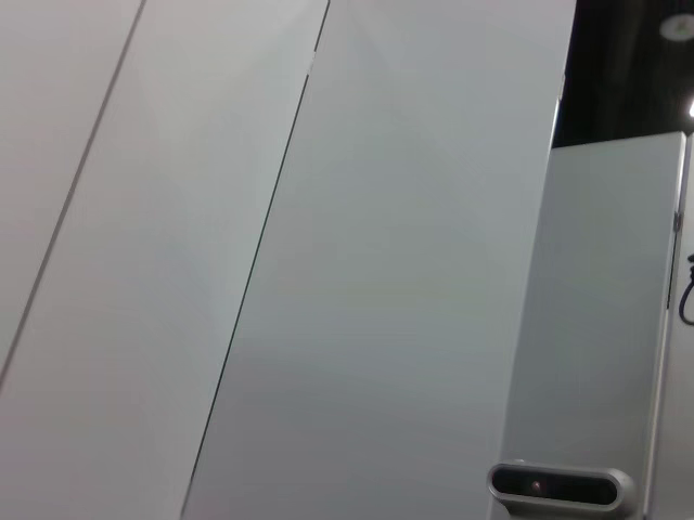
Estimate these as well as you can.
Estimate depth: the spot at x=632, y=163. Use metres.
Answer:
1.444 m.
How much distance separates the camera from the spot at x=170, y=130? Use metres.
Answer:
0.729 m.
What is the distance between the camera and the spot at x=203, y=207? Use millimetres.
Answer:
815 mm.
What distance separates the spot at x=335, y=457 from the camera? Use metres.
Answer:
0.868 m.
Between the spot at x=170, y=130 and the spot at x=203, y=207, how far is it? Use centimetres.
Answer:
11.7 cm.
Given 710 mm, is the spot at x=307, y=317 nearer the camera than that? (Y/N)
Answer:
N.
